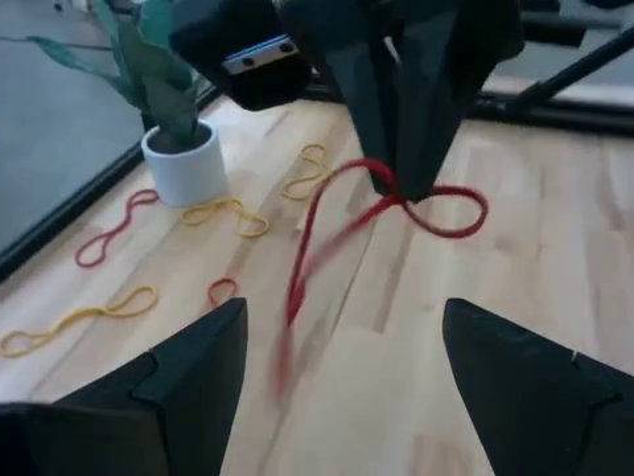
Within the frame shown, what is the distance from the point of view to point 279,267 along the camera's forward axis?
45.7 cm

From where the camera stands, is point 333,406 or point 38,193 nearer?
point 333,406

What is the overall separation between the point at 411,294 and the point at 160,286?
258 millimetres

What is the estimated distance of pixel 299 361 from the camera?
1.222 feet

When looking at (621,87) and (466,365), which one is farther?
(621,87)

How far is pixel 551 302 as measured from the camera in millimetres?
409

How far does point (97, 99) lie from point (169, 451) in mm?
3389

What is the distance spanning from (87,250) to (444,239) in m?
0.41

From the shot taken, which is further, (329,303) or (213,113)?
(213,113)

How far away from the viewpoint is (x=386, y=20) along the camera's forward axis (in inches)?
5.82

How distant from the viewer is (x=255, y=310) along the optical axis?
415mm

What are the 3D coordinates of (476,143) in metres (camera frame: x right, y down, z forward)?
(0.231, -0.137, 0.625)

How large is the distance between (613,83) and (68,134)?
2776 millimetres

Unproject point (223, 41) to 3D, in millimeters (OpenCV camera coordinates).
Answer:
(-38, -79, 172)

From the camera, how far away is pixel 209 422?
0.247 ft

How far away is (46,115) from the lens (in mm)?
2772

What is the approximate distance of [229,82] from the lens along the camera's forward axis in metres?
0.20
